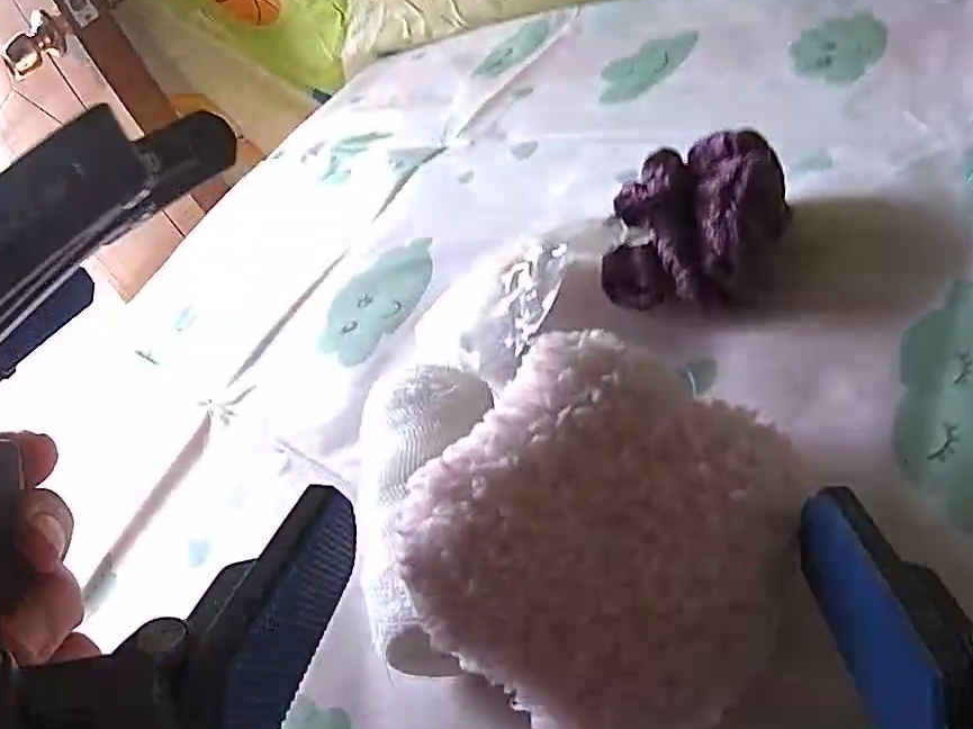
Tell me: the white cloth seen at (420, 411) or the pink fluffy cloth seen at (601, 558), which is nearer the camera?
the pink fluffy cloth
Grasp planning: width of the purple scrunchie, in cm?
4.6 cm
